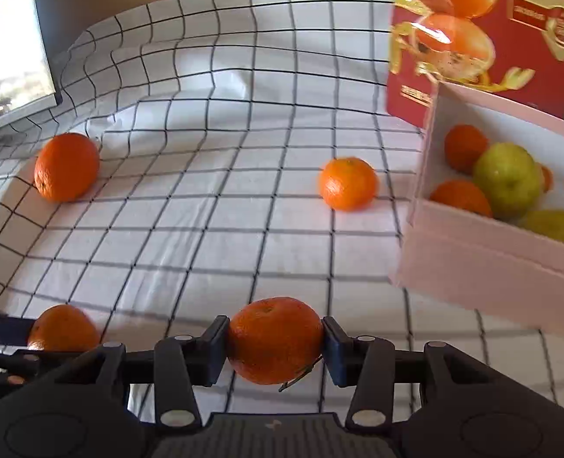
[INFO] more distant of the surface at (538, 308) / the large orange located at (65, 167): the large orange located at (65, 167)
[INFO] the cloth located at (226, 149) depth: 13 in
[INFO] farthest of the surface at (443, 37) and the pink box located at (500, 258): the surface at (443, 37)
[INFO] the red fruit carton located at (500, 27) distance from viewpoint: 8 in
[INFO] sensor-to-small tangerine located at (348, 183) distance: 9 in
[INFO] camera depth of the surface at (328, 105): 14 in
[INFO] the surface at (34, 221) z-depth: 11 in
